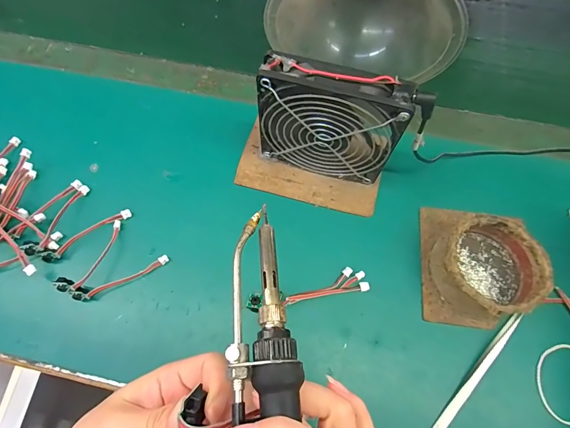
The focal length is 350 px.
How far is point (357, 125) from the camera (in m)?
0.294
